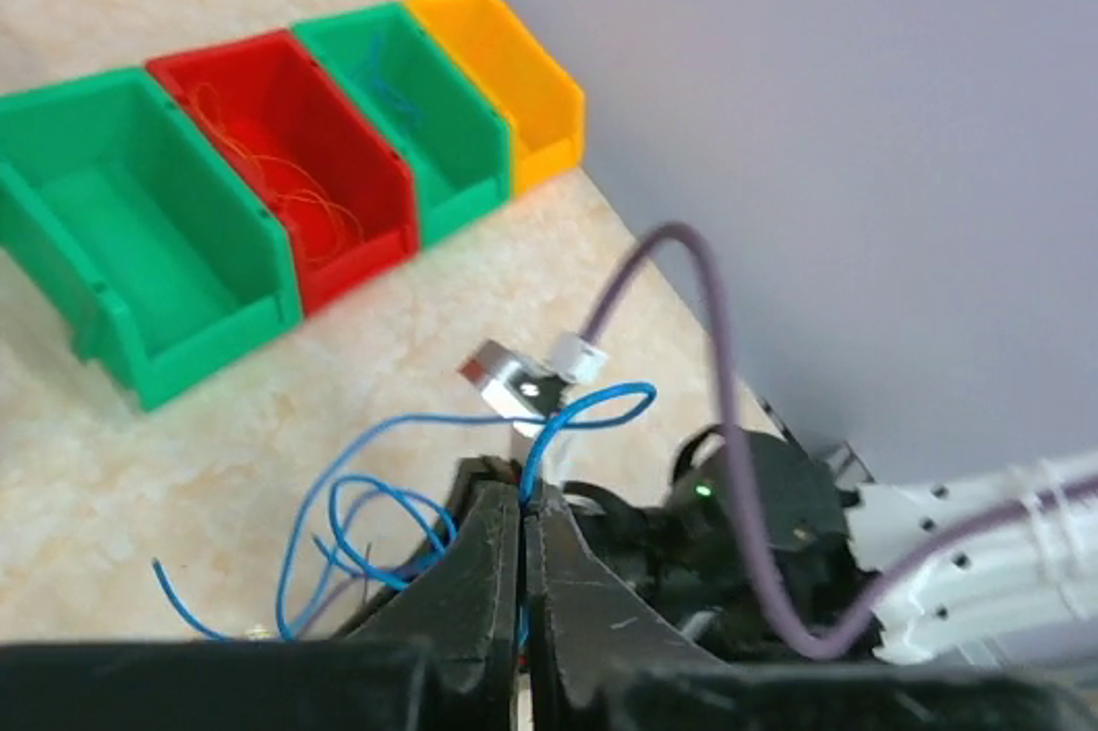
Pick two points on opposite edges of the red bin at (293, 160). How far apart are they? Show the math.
True size ~ 18.2 cm
Edges: (230, 44), (378, 274)
Size in pixels = sqrt((378 - 230)**2 + (274 - 44)**2) = 274 px
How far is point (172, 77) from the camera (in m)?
0.51
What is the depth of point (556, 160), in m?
0.75
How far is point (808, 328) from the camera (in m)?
0.81
